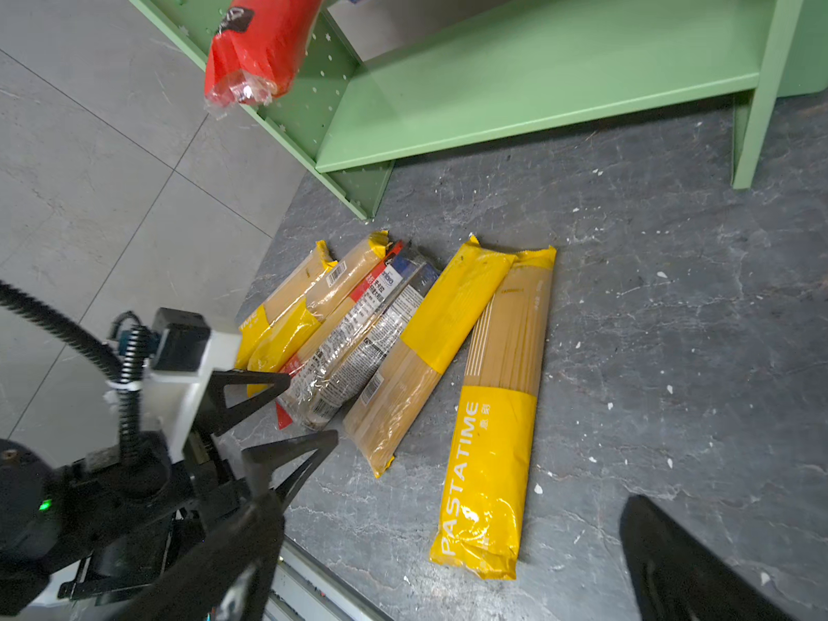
Comparing distances from the fingertips to the yellow PASTATIME bag at x=476, y=542 and to the red spaghetti packet at x=262, y=35, the shorter one belongs to the yellow PASTATIME bag.
